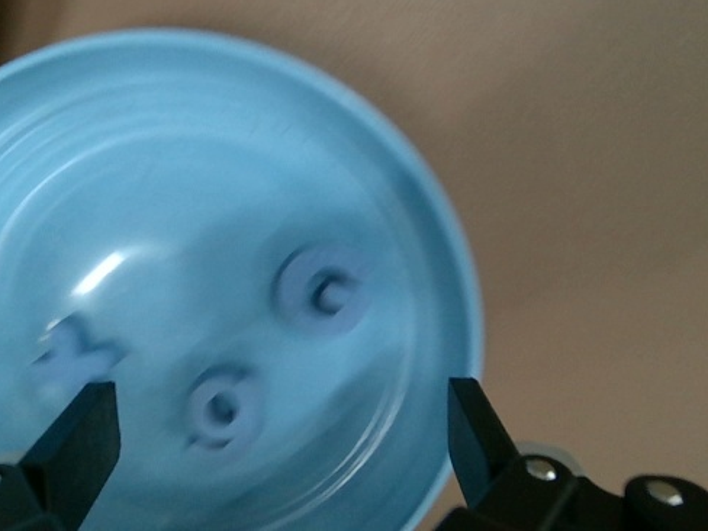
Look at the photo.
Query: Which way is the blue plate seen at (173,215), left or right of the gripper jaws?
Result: Going by the photo, left.
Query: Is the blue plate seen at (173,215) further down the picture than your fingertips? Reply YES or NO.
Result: NO.
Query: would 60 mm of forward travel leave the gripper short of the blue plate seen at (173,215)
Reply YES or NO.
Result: NO
